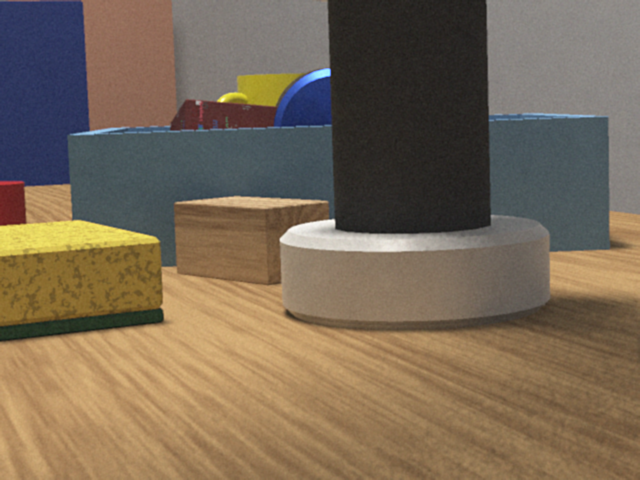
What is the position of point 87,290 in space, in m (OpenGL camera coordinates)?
(-0.093, -0.020, -0.509)

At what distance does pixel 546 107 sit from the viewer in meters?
3.819

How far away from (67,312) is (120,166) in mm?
209

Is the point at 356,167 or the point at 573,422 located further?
the point at 356,167

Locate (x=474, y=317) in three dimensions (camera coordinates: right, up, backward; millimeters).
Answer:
(59, -30, -490)

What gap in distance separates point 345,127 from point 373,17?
0.046 metres

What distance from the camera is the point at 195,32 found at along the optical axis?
181.01 inches

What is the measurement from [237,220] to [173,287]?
0.046 m

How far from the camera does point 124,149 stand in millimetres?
701

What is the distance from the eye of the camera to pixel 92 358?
1.496 feet

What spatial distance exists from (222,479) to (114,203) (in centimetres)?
41.8

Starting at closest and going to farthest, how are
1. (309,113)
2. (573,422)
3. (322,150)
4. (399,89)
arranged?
(573,422), (399,89), (322,150), (309,113)

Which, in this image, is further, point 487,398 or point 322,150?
point 322,150

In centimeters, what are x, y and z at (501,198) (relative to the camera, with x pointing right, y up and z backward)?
(10.2, 2.3, -71.3)

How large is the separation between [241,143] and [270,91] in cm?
38.2

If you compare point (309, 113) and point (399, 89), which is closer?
point (399, 89)

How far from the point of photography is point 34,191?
4.642 feet

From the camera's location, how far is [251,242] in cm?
62.9

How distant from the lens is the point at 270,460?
318mm

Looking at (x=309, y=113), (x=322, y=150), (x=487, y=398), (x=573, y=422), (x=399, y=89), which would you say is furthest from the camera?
(x=309, y=113)

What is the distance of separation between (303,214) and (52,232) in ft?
0.440

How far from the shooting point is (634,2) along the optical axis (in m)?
3.624

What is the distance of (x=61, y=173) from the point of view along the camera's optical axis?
2.531m
